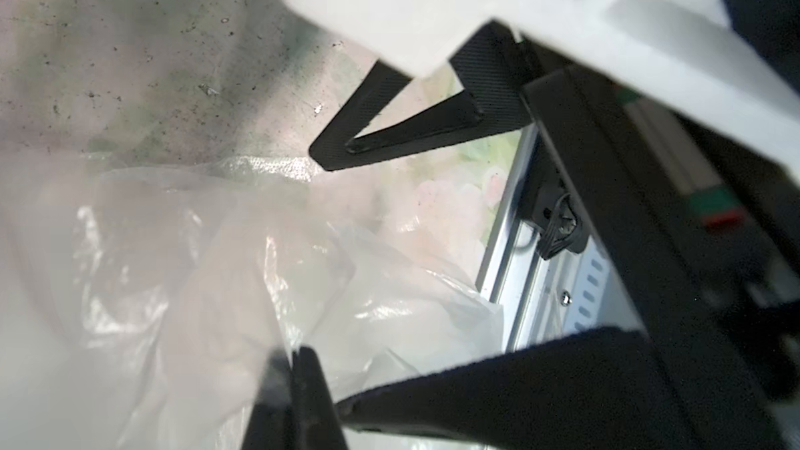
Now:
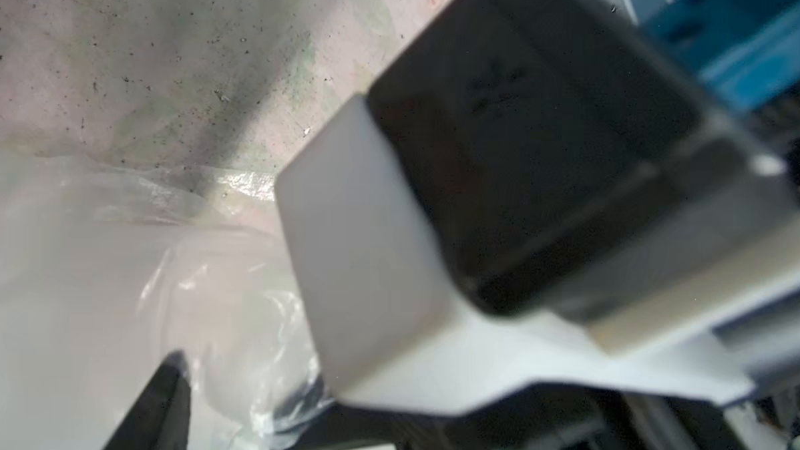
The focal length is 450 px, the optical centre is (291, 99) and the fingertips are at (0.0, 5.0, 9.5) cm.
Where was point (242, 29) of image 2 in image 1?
[222, 8]
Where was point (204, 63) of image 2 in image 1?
[180, 56]
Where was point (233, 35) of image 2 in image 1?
[211, 17]
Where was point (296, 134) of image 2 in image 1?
[305, 115]
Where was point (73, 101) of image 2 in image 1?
[33, 130]
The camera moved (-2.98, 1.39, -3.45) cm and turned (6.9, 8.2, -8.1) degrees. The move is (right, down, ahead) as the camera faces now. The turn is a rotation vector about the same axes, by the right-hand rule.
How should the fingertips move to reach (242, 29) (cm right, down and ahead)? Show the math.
In image 1: (222, 8)
Lens distortion: small
Without the rotation = (222, 8) rotated by (-6.9, -8.2, 8.1) degrees = (166, 48)
Shift in x = 166 - 242 = -76 px
Pixels from centre = 166 - 291 = -125 px
Depth = (focal length * move right - pixels from centre * move ahead) / shift = (450 * (-2.98) - (-125) * (-3.45)) / (-76) = (-1341 - 431.25) / (-76) = -1772.25 / (-76) = 23.3 cm
Right of the camera ≈ -2.5 cm
Down from the camera ≈ -3.4 cm
From the fingertips = (right, down, depth) - fingertips = (-2.5, -3.4, 23.3) - (0.0, 5.0, 9.5) = (-2.5, -8.4, 13.8) cm
Between the fingers? no
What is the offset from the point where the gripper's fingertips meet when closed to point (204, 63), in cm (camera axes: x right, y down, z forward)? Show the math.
In image 1: (180, 56)
Lens distortion: small
Without the rotation = (180, 56) rotated by (-6.9, -8.2, 8.1) degrees = (114, 89)
Shift in x = 114 - 204 = -90 px
Pixels from centre = 114 - 291 = -177 px
Depth = (focal length * move right - pixels from centre * move ahead) / shift = (450 * (-2.98) - (-177) * (-3.45)) / (-90) = (-1341 - 610.65) / (-90) = -1951.65 / (-90) = 21.7 cm
Right of the camera = (x - centre x) * depth / focal length = (204 - 291) * 21.7 / 450 = -4.2 cm
Down from the camera = (y - centre y) * depth / focal length = (63 - 99) * 21.7 / 450 = -1.7 cm
From the fingertips = (right, down, depth) - fingertips = (-4.2, -1.7, 21.7) - (0.0, 5.0, 9.5) = (-4.2, -6.7, 12.2) cm
Between the fingers? no
